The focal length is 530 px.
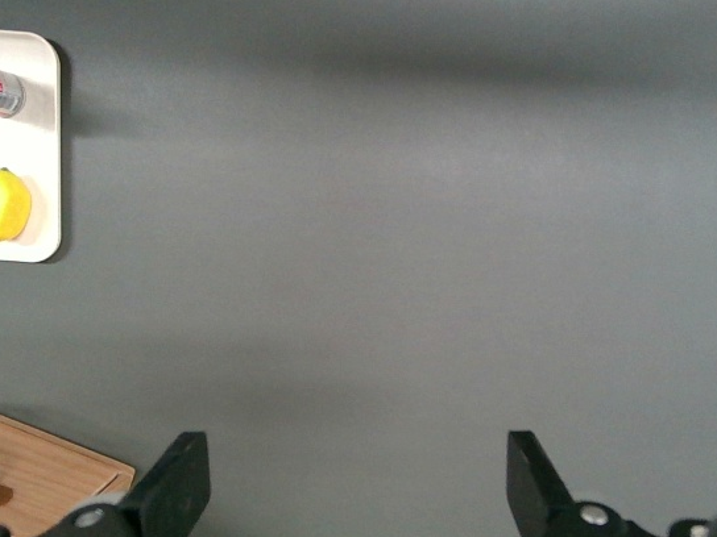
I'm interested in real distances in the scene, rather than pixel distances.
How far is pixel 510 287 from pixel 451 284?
0.07 metres

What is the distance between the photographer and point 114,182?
1.967 feet

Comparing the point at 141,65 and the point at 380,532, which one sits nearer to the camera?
the point at 141,65

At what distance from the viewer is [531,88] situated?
573mm

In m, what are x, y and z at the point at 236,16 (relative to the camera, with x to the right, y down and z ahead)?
(-0.131, -0.273, 0.572)

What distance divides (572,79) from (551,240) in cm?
18.0

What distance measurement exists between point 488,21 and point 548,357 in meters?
0.39

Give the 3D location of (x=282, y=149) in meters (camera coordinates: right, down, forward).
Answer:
(-0.084, -0.134, 0.588)

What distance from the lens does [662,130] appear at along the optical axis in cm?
57.5

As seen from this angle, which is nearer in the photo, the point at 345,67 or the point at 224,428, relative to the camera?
the point at 345,67

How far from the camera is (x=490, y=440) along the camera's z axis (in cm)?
64.0

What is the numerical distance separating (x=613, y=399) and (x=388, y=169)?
38.6 cm

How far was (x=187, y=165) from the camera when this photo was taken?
0.59m

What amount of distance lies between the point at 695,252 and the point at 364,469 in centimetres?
46.8

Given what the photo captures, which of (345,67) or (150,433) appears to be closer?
(345,67)

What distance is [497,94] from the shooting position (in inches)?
22.61

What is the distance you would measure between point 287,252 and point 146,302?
17.2 centimetres

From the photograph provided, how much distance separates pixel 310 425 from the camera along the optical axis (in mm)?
631

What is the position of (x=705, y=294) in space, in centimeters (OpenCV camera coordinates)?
(41.0, 3.0, 60.1)

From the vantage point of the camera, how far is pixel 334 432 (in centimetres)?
63.2

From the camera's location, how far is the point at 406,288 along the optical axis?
1.996ft
